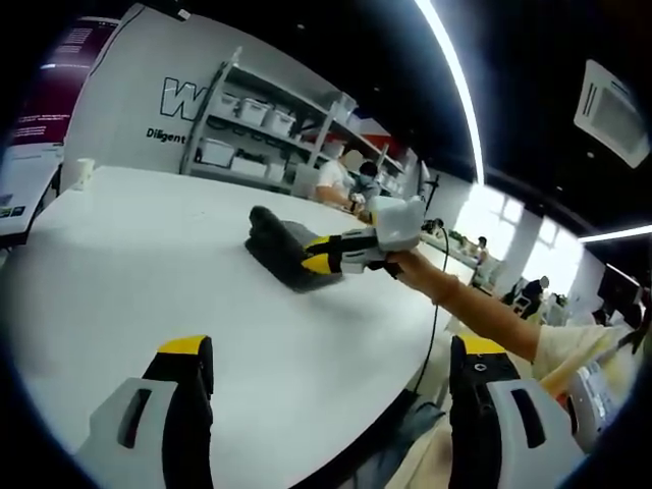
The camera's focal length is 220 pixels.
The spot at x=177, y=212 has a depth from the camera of 0.5 m.
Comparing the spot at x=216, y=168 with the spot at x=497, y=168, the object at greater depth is the spot at x=497, y=168.
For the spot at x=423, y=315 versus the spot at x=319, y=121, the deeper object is the spot at x=319, y=121.
